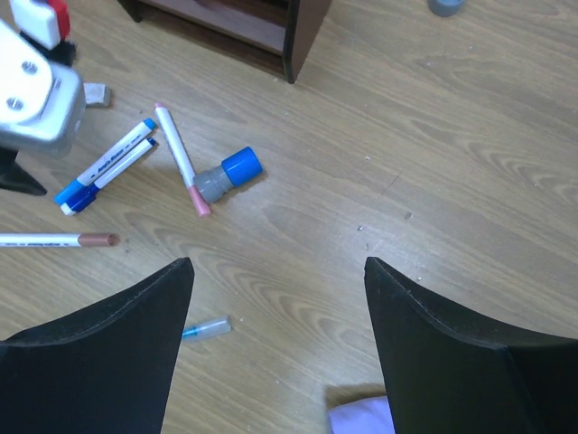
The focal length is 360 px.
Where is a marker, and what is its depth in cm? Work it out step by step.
Pixel: (145, 127)
Edges: (57, 202), (152, 121)
Apparent span = sqrt((152 - 57)**2 + (202 - 121)**2) = 125 px
Real span ~ 12.2 cm
Distance from the camera = focal length * real span / apparent span = 360 * 12.2 / 125 = 35.1 cm
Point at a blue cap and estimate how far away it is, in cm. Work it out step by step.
Pixel: (241, 166)
Edges: (228, 175), (256, 158)
Apparent span = sqrt((256 - 228)**2 + (175 - 158)**2) = 33 px
Real span ~ 3.0 cm
Distance from the camera = focal length * real span / apparent span = 360 * 3.0 / 33 = 32.7 cm
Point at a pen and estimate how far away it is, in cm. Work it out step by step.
Pixel: (85, 196)
Edges: (64, 212), (155, 142)
Apparent span = sqrt((155 - 64)**2 + (212 - 142)**2) = 115 px
Real span ~ 11.2 cm
Distance from the camera = focal length * real span / apparent span = 360 * 11.2 / 115 = 35.1 cm
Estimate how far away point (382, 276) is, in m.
0.12
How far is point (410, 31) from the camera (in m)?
0.35
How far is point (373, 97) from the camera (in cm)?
34.9
